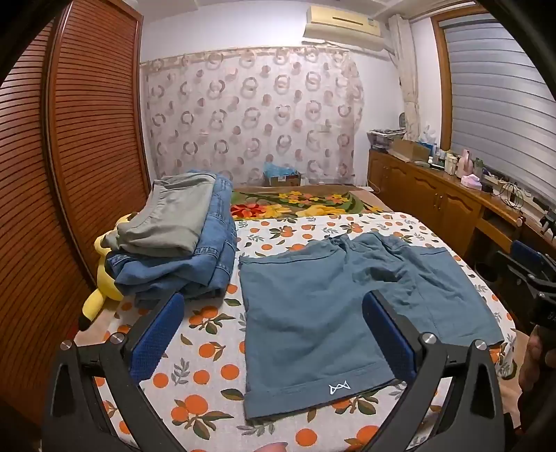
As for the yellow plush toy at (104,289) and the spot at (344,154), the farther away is the spot at (344,154).
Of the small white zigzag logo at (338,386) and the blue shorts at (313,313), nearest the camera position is the small white zigzag logo.
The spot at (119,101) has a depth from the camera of 73.4 centimeters.
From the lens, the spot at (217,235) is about 30.7 centimeters away.
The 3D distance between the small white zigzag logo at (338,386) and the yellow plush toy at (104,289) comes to 68.3 centimeters.
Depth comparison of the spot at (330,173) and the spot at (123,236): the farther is the spot at (330,173).
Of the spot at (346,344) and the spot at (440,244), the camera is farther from the spot at (440,244).
